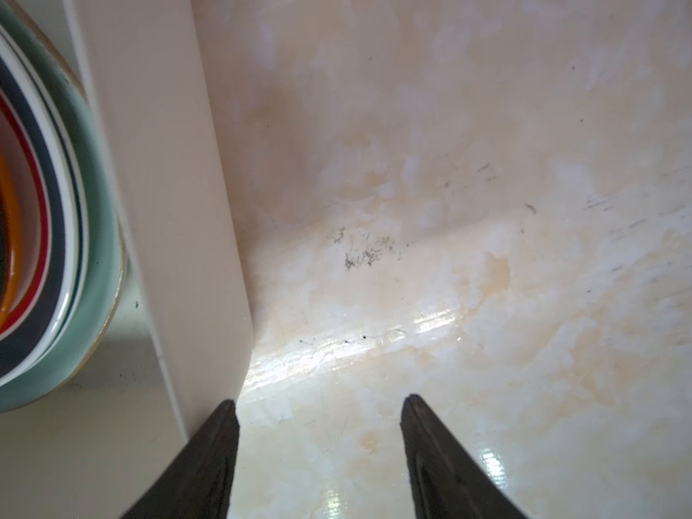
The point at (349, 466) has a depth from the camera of 18 cm.
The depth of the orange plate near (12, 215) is 10 cm.
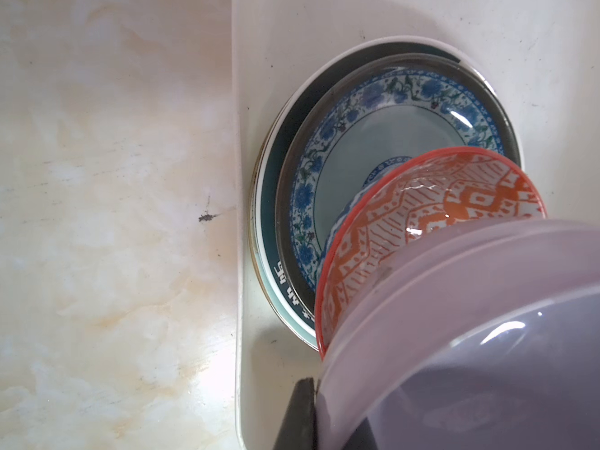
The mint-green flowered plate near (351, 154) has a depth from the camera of 17 cm.
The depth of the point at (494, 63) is 21 cm.
